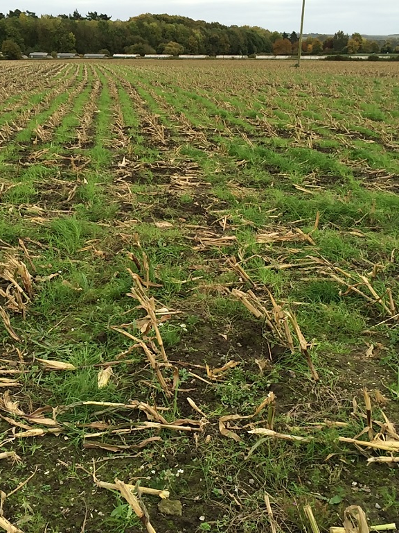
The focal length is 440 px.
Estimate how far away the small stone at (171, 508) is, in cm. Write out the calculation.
Edge pixels: (158, 507), (182, 507)
Physical size ≈ 12.6 cm
Size in pixels = 182 - 158 = 24 px
Depth = focal length * physical size / size in pixels = 440 * 12.6 / 24 = 231.0 cm
